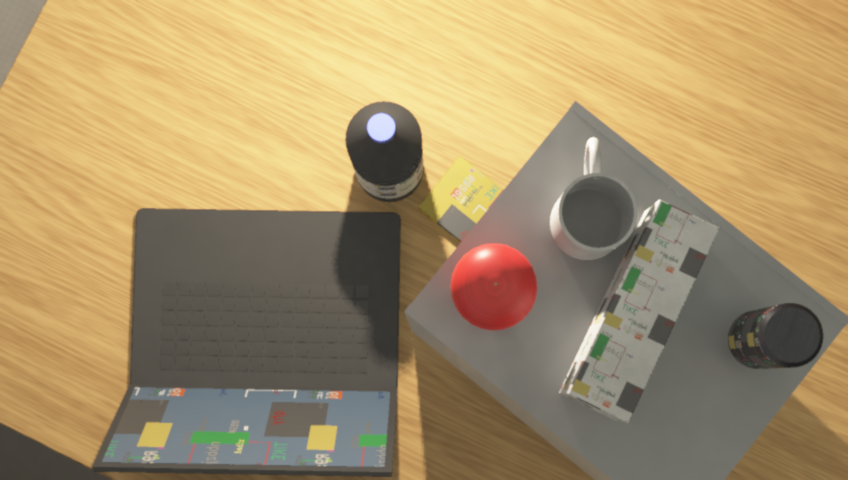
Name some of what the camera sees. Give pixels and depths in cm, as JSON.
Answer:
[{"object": "bottle", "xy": [386, 150], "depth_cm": 161.9}, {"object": "laptop", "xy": [261, 344], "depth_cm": 186.3}]

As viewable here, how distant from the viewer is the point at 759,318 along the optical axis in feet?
3.97

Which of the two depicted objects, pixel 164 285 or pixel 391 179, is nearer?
pixel 391 179

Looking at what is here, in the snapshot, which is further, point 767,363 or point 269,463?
point 269,463

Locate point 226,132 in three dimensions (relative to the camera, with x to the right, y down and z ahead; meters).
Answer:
(-0.258, -0.140, 1.903)

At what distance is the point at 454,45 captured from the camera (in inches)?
75.27

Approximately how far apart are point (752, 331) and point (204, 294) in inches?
33.70

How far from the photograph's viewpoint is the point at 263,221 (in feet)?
6.16

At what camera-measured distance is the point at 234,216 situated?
1880 mm

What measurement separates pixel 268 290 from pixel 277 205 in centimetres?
11.2

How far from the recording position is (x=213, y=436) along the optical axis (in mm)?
1732

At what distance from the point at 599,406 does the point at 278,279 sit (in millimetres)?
732

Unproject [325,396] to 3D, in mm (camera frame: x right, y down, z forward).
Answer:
(-124, 197, 1833)

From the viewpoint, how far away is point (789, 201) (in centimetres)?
188.9

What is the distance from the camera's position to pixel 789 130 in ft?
6.23

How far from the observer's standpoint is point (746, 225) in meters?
1.89

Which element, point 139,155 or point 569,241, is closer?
point 569,241

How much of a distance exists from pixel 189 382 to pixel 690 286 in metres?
0.83
